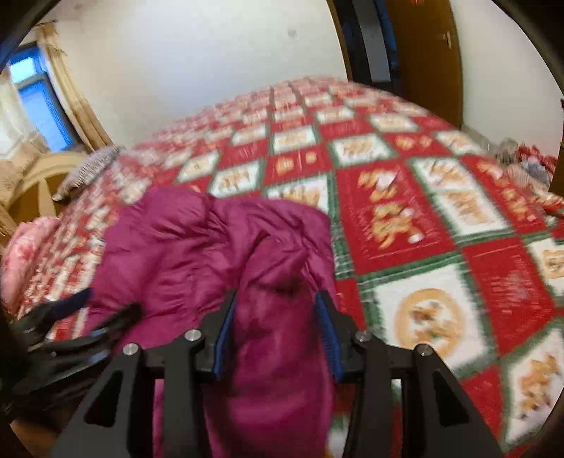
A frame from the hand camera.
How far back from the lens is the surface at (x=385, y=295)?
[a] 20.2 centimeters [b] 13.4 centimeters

b

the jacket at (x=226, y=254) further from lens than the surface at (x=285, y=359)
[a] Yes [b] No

a

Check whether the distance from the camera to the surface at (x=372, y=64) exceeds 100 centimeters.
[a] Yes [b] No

a

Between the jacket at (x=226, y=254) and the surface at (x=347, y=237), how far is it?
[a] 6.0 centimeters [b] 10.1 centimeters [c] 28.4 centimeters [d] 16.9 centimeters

b

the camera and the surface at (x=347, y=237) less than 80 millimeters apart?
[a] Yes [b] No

b

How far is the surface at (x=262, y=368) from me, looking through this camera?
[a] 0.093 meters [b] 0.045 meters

a

